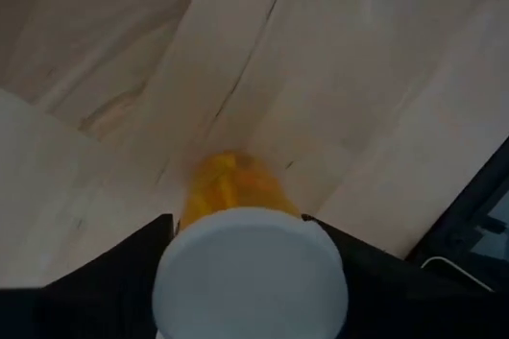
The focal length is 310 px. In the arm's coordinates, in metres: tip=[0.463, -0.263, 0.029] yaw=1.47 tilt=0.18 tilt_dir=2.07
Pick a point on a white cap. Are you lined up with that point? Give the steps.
White cap: pixel (250, 291)
Spot straight below the gripper: (239, 229)
Offset right in the picture ≈ -0.007 m (as if seen from straight overhead; perspective puts the point's pixel right of the landing spot)
Offset up in the picture ≈ 0.002 m
Picture right, in the arm's axes = (cos(yaw), sin(yaw)) = (cos(1.47), sin(1.47)) = (0.101, 0.995)
Picture up, in the arm's axes = (-sin(yaw), cos(yaw)) = (-0.995, 0.101)
Move = offset right × picture right + offset up × picture up = -0.007 × (0.101, 0.995) + 0.002 × (-0.995, 0.101) = (-0.003, -0.007) m
Target = tip + move = (0.463, -0.263) + (-0.003, -0.007) = (0.460, -0.270) m
Distance to move = √((-0.003)² + (-0.007)²) = 0.008 m
Lined up (within 0.02 m)? 0.008 < 0.02, so yes
